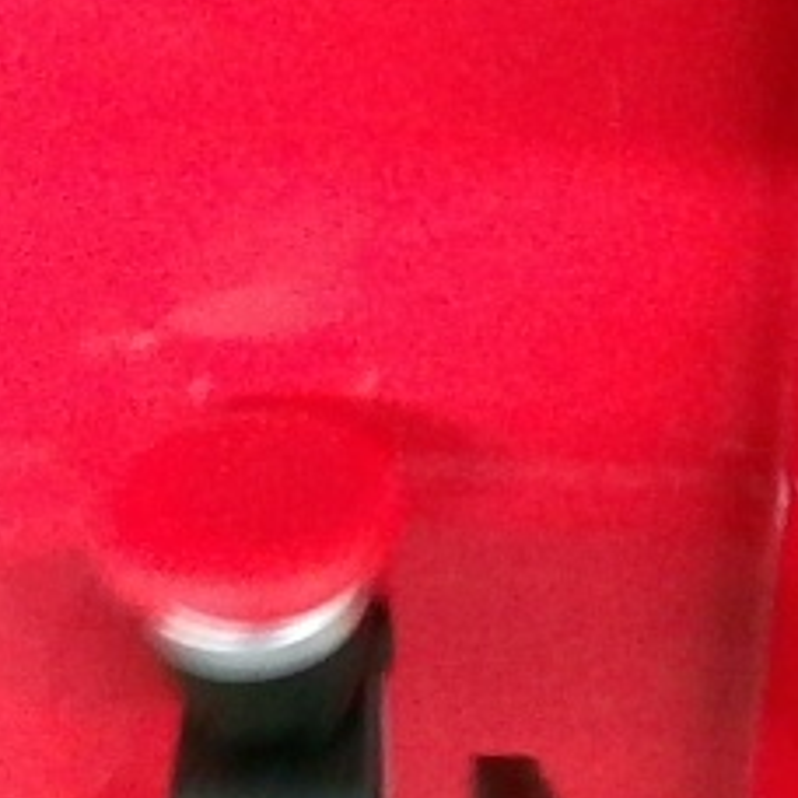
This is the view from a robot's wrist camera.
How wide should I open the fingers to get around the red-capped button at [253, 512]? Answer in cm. 3.6 centimetres
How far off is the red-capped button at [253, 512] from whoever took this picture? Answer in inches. 6.7 inches
